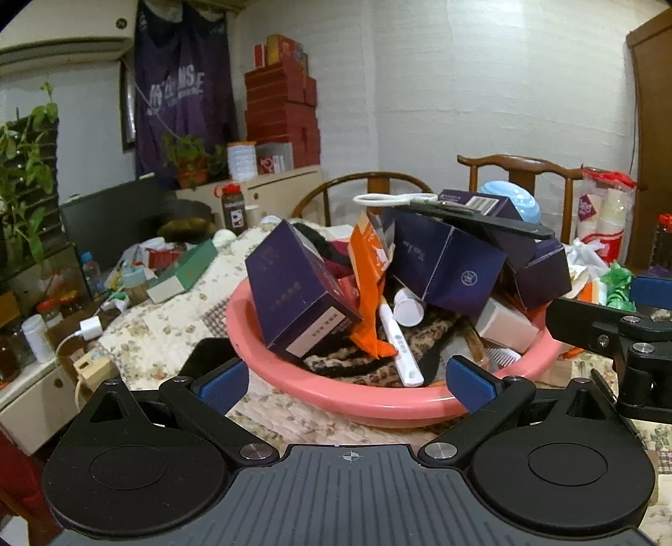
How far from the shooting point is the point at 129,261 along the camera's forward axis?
2.895ft

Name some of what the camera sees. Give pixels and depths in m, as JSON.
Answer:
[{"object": "tabletop", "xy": [164, 336], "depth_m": 0.389}, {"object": "pink basin", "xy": [377, 407], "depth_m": 0.185}, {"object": "toothbrush", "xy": [399, 345], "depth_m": 0.224}]

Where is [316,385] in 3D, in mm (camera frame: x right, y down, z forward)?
(-22, 68, 198)

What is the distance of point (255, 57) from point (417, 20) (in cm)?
82.5

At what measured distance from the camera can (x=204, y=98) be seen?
1384mm

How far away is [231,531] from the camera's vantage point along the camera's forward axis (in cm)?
3.6

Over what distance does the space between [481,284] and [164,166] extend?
1.48 m

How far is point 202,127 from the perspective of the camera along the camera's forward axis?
141.2cm

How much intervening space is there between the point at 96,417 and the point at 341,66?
1794 mm

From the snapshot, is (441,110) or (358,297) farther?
(441,110)

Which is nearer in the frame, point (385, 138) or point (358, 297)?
point (358, 297)

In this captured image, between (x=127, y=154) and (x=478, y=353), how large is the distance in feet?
5.67

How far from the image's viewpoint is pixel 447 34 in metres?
1.10

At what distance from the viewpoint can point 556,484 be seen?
41 mm

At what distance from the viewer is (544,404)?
7.8 centimetres

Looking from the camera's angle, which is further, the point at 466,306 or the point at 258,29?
the point at 258,29

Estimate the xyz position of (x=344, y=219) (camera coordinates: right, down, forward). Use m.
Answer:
(-0.028, -0.347, 1.716)

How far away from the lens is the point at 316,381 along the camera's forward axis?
0.20 meters
